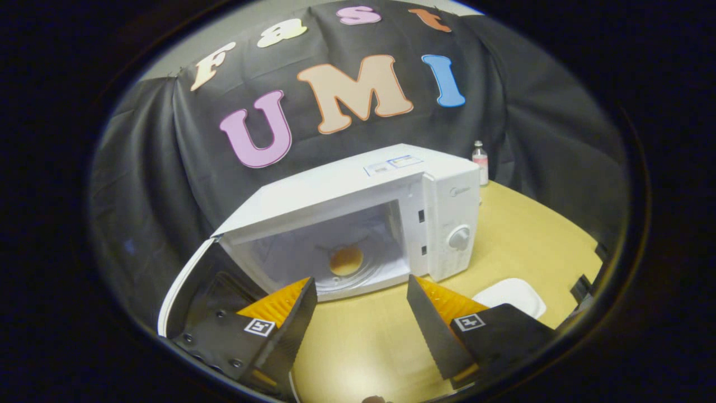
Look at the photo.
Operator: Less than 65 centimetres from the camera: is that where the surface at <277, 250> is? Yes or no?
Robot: Yes.
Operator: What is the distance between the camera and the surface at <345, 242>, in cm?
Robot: Around 44.7 centimetres.
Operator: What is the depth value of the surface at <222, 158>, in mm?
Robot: Around 549 millimetres.
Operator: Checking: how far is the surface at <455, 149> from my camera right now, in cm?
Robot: Around 62.8 centimetres.
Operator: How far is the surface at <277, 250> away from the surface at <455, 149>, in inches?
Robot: Around 29.9 inches.
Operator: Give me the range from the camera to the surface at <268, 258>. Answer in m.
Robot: Around 0.337 metres.
